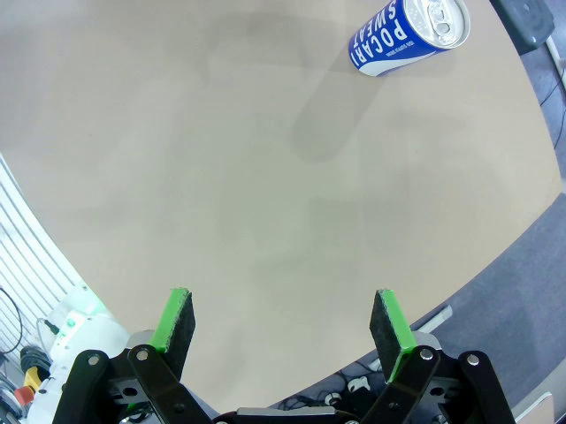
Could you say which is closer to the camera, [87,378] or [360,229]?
[87,378]

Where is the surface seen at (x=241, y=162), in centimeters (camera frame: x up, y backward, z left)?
(5.4, -30.3, 4.1)

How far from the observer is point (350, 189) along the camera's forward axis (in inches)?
12.55

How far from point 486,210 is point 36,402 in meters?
0.639

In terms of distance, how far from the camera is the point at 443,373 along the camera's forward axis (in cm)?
8.4

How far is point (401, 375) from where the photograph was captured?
0.259 feet

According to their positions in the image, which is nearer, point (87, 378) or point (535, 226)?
point (87, 378)

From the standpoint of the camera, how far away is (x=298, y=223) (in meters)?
0.324

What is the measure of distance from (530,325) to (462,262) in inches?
72.80

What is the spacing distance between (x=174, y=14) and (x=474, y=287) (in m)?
1.623

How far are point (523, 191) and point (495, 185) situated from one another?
0.055 m

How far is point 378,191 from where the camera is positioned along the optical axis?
1.056 feet

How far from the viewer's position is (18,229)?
0.428 meters

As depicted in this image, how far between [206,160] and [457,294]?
4.852 ft

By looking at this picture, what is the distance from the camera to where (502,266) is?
53.22 inches

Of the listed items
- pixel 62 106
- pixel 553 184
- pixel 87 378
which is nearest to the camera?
pixel 87 378

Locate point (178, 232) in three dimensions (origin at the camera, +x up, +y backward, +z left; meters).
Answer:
(-0.014, -0.315, 0.109)

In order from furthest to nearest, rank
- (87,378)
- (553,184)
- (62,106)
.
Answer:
(553,184) → (62,106) → (87,378)

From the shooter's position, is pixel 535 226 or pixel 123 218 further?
pixel 535 226

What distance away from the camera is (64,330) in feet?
1.416

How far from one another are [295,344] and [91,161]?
0.310 meters

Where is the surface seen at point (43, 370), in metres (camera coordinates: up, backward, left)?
(-0.323, -0.484, 0.511)

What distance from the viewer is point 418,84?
295 mm
